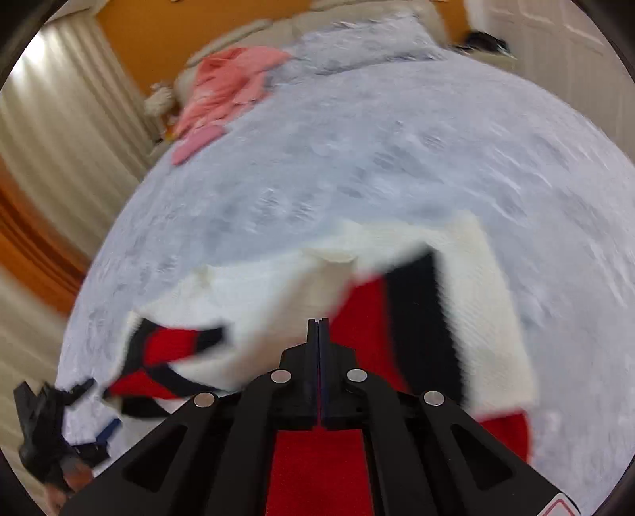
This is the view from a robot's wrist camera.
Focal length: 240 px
Estimate the distance from the camera to the sweater near (437, 318). In centimetres, please. Roughly is fine.
18 centimetres
What's the range from the camera to the spot at pixel (128, 291) in centimetres? Roughly is fine.
40 centimetres
What is the depth value of the spot at pixel (307, 379) in centimetres? Roughly is fine.
8 centimetres
What depth would a depth sensor at the camera report for the spot at pixel (441, 355) in centimetres? Roughly is fine.
17 centimetres
Determine whether the spot at pixel (297, 162) or the spot at pixel (357, 58) is closer to the camera.
The spot at pixel (297, 162)
